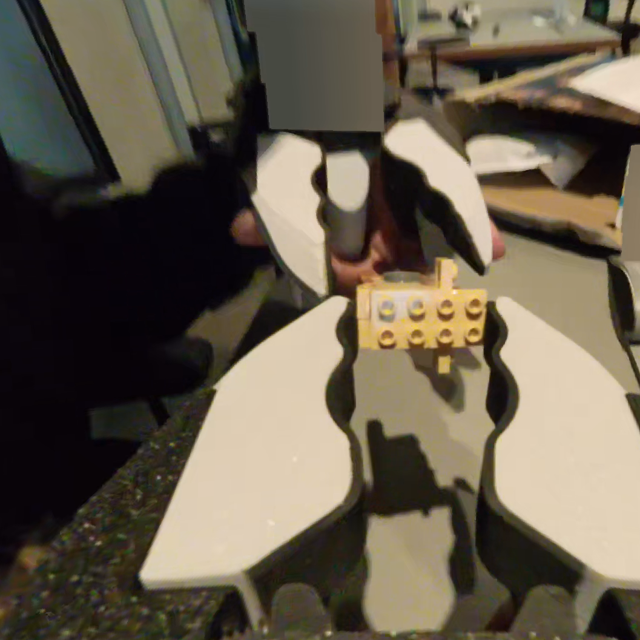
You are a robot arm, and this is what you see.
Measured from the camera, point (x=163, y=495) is 7.8 cm away.
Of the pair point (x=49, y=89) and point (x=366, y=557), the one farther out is point (x=49, y=89).
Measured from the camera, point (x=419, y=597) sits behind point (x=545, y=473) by 11.0 cm.
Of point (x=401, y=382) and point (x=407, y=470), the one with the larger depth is point (x=401, y=382).
